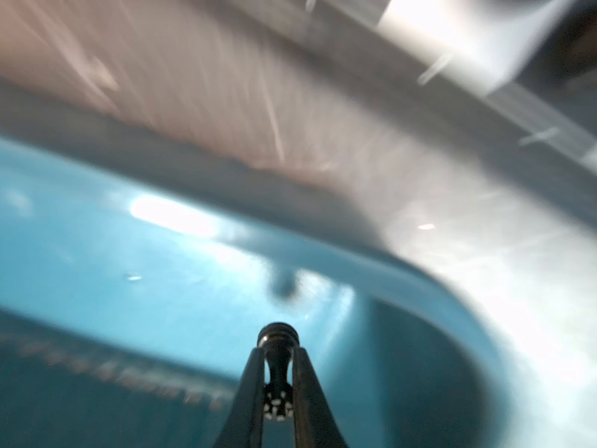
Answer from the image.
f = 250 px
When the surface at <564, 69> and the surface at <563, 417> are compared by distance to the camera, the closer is the surface at <564, 69>.
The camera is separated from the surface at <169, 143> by 0.10 m.
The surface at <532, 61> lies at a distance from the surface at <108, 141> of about 0.14 m.
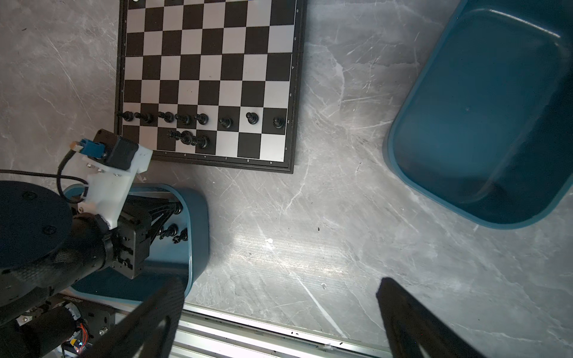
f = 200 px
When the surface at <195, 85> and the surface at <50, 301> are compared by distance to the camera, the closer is the surface at <195, 85>.
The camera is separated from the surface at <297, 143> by 0.31 m.
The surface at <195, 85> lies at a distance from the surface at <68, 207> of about 0.23 m.
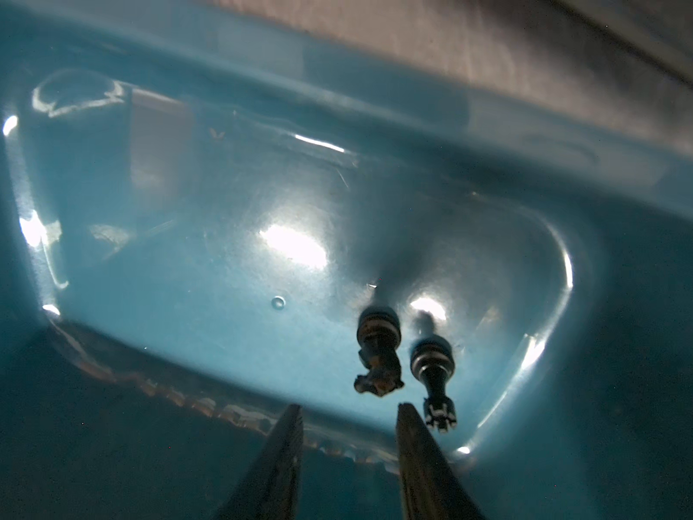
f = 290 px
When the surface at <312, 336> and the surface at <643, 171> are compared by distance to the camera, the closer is the surface at <643, 171>.
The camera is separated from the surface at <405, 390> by 0.14 m.
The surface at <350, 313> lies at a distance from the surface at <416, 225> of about 0.04 m.
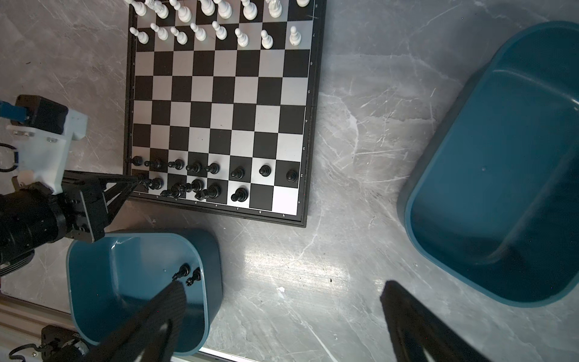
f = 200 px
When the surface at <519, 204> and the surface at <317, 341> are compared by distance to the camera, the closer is the surface at <519, 204>.
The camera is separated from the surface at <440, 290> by 0.27 m.
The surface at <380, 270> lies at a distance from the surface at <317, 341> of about 0.14 m.
